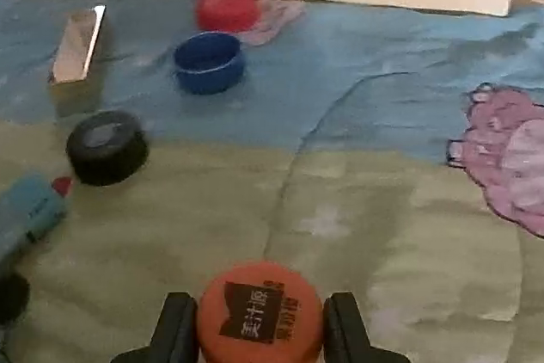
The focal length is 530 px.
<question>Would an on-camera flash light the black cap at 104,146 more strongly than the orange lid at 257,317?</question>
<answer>no</answer>
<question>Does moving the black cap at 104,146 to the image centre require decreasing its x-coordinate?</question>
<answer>no</answer>
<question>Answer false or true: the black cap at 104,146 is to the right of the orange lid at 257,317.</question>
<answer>false</answer>
